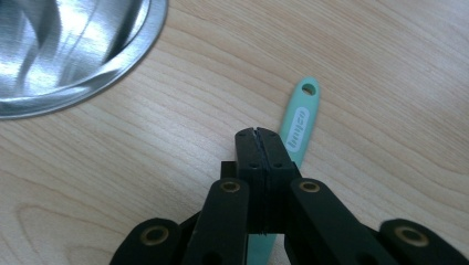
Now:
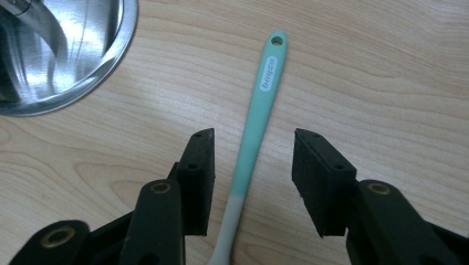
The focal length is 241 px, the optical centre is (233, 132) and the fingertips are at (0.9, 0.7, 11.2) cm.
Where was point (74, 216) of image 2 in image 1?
out of view
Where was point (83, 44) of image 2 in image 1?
[82, 41]
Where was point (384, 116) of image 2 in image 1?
[452, 222]
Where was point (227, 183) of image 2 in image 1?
out of view
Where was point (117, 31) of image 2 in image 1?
[134, 36]
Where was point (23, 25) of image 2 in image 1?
out of view
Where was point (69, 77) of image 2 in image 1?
[49, 79]
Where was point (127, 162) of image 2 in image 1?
[103, 219]
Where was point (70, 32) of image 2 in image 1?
[69, 21]
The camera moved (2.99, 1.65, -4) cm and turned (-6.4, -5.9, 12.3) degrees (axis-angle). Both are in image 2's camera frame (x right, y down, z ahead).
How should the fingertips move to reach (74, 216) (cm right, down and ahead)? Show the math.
Same point in image 1: out of view, so can't triangulate
Depth ≈ 14.9 cm
Right of the camera ≈ -10.0 cm
Down from the camera ≈ 5.3 cm
From the fingertips = (right, down, depth) - fingertips = (-10.0, 5.3, 14.9) - (0.9, 0.7, 11.2) = (-10.9, 4.6, 3.7) cm
Is that point where the fingertips would close? no
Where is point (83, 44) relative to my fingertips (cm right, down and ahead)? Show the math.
Same point in image 1: (82, 41)
Lens distortion: small
Corrected for the turn = (82, 41) rotated by (6.4, 5.9, -12.3) degrees = (91, 47)
Shift in x = 91 - 83 = 8 px, too small to triangulate
Depth ≈ 17.1 cm
Right of the camera ≈ -10.8 cm
Down from the camera ≈ -6.3 cm
From the fingertips = (right, down, depth) - fingertips = (-10.8, -6.3, 17.1) - (0.9, 0.7, 11.2) = (-11.7, -7.0, 5.9) cm
Is that point where the fingertips would close? no
